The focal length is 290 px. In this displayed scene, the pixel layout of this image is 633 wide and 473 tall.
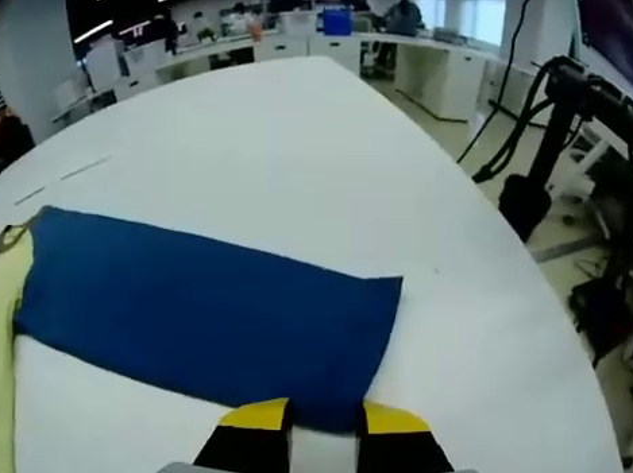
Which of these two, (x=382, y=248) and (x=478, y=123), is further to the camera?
(x=478, y=123)

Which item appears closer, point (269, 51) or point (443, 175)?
point (443, 175)

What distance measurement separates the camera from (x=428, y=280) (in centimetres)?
18.2

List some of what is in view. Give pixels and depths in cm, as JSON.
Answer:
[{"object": "blue sleeve", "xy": [209, 321], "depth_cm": 15.8}]

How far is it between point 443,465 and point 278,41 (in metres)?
2.354

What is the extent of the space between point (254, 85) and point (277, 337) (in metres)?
0.629

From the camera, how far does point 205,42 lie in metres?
3.859

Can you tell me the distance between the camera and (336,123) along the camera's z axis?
0.384 m

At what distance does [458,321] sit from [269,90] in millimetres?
566

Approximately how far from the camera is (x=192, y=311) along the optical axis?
164mm

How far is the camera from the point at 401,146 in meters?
0.329

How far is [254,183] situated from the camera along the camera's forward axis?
0.277 metres

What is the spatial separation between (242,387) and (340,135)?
0.312m

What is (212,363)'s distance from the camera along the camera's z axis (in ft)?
0.456

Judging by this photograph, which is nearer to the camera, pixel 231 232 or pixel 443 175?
pixel 231 232

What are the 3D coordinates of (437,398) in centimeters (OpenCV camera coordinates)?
(6.5, 8.4, 12.5)

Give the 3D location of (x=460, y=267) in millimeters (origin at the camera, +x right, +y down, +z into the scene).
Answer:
(105, 20, 189)

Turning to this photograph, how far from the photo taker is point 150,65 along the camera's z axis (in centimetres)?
170.1
